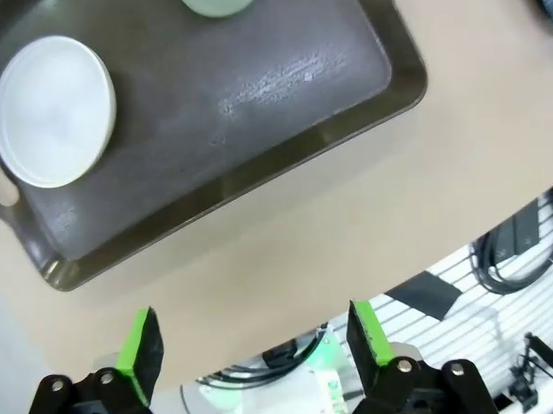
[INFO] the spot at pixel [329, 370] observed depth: 49.5 centimeters
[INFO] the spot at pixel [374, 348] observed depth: 10.6 centimeters
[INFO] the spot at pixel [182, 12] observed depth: 24.6 centimeters
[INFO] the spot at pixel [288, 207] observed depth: 29.7 centimeters
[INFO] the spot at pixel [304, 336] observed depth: 46.9 centimeters
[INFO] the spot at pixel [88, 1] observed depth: 23.6 centimeters
